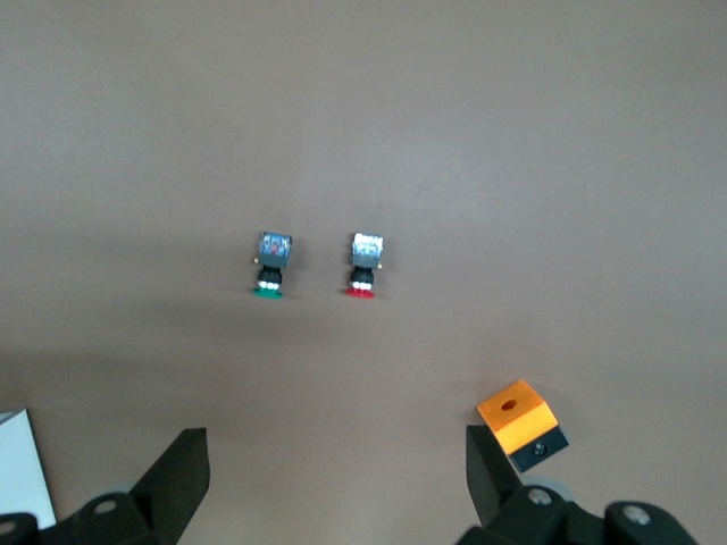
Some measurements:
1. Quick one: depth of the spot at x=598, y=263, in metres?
~0.568 metres
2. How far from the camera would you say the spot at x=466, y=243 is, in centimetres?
~55.9 centimetres
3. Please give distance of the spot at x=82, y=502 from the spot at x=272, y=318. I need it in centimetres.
~36.5 centimetres
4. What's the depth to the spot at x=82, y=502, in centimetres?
~58.9 centimetres
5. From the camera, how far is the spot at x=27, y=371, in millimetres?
~561 millimetres
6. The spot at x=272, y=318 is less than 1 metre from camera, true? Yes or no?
yes
